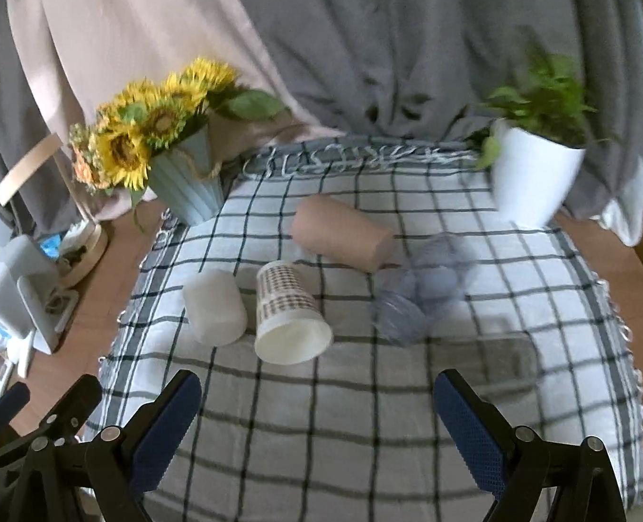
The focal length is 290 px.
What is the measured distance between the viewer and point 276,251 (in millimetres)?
401

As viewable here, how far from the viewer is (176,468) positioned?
213 millimetres

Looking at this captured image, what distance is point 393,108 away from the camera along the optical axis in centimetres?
45.1

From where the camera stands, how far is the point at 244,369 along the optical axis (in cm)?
28.6

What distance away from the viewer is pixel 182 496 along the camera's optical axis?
192 millimetres

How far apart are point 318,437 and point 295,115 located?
0.528 metres

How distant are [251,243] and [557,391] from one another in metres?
0.439

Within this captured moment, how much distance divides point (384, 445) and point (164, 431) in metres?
0.209

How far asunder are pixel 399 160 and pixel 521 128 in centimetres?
24.6

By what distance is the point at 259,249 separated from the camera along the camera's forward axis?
1.343 feet

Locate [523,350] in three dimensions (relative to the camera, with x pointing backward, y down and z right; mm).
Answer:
(-246, 90, 217)

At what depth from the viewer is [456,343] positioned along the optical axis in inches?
10.60

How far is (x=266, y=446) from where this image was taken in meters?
0.227

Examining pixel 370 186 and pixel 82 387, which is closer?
pixel 82 387

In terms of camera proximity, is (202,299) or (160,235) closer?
(202,299)

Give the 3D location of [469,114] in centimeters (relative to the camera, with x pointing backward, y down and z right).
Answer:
(-44.3, -27.8, 27.4)

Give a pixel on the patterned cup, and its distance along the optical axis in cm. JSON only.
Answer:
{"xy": [286, 307], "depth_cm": 25.5}

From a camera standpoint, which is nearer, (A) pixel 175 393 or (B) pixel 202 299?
(A) pixel 175 393
